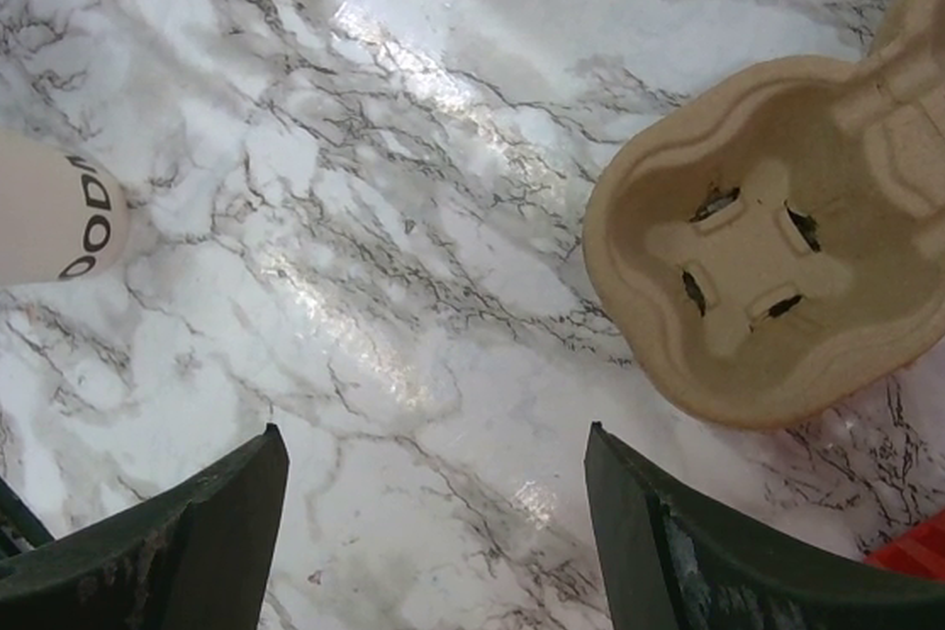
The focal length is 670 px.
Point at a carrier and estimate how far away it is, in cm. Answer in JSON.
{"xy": [779, 241], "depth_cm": 24.3}
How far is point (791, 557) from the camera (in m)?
0.08
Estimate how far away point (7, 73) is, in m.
0.36
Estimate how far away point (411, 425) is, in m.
0.32
